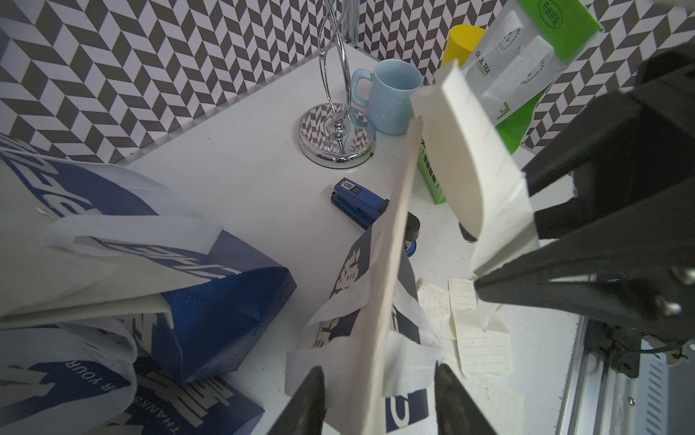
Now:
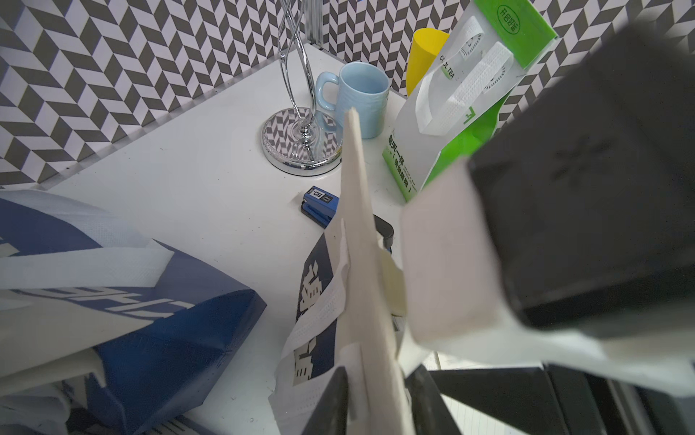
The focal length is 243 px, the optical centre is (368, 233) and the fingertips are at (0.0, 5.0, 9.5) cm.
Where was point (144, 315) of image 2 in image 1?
[202, 274]
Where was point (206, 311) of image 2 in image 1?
[248, 281]
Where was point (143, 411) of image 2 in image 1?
[193, 363]
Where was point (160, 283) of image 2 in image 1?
[212, 252]
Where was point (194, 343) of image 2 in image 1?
[236, 310]
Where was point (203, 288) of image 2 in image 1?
[246, 260]
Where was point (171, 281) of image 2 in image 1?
[220, 252]
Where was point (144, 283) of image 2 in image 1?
[200, 249]
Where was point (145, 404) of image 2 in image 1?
[194, 356]
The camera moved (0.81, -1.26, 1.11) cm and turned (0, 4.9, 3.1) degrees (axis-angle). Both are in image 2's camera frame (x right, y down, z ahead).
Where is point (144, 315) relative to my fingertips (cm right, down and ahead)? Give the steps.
In image 1: (202, 274)
Lens distortion: small, but non-square pixels can throw off triangulation
Estimated depth ≈ 13.2 cm
Right of the camera ≈ -12.3 cm
Down from the camera ≈ 4.1 cm
From the fingertips = (right, down, depth) - fingertips = (-12.3, 4.1, 13.2) - (0.0, 5.0, 9.5) = (-12.3, -0.9, 3.7) cm
Would closing now pinch that exact spot? no
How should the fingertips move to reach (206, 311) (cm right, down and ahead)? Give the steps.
In image 1: (248, 281)
Lens distortion: small, but non-square pixels can throw off triangulation
Estimated depth ≈ 17.2 cm
Right of the camera ≈ -11.6 cm
Down from the camera ≈ 5.2 cm
From the fingertips = (right, down, depth) - fingertips = (-11.6, 5.2, 17.2) - (0.0, 5.0, 9.5) = (-11.6, 0.2, 7.7) cm
Would closing now pinch that exact spot? no
